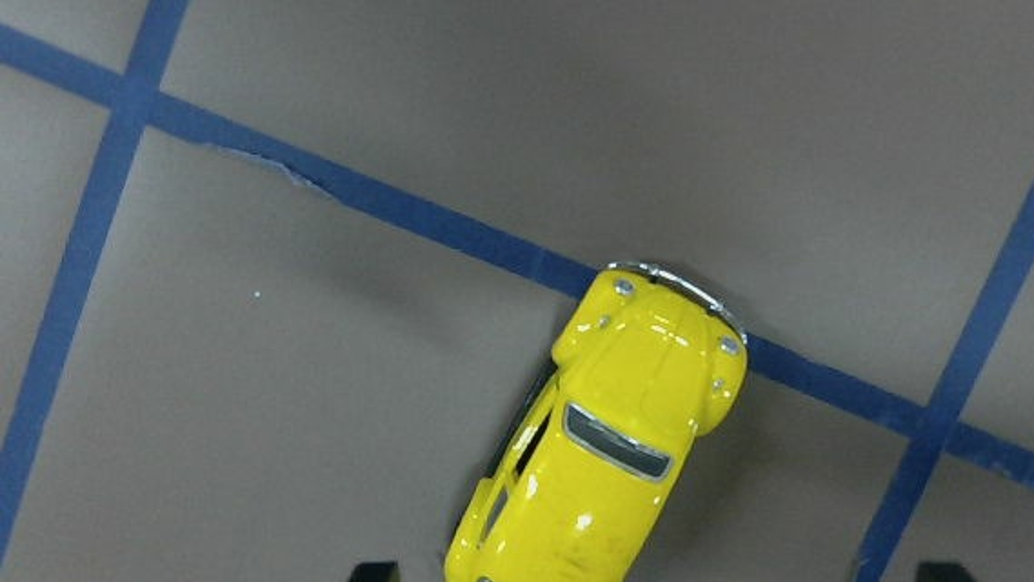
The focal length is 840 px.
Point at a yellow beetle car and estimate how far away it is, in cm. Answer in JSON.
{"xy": [644, 375], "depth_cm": 20.7}
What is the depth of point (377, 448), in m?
0.227
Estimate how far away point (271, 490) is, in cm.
22.8
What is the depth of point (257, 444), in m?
0.227
